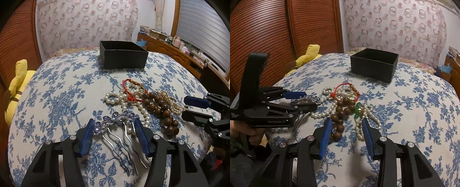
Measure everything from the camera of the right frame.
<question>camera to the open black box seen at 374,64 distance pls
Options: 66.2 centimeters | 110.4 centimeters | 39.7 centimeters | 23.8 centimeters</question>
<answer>23.8 centimeters</answer>
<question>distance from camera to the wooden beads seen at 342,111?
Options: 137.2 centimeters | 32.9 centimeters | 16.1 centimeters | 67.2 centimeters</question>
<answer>16.1 centimeters</answer>
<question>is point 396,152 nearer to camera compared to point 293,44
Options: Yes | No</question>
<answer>Yes</answer>
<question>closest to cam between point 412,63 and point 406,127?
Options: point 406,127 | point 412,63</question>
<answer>point 406,127</answer>
